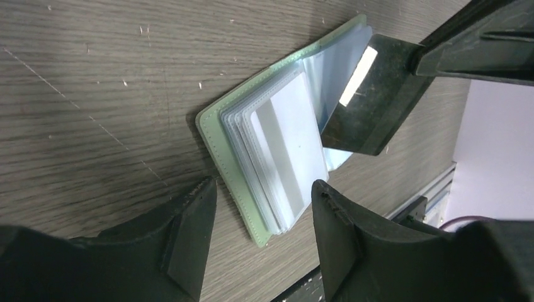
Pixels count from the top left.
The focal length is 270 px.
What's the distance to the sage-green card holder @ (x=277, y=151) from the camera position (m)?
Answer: approximately 0.159 m
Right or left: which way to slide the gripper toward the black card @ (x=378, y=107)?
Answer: right
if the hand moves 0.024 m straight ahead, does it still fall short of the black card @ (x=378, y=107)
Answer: yep
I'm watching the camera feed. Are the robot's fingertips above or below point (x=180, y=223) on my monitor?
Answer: above
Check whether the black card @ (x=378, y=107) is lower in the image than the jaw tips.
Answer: nope
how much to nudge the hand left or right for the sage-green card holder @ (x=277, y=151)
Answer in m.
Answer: 0.009 m right
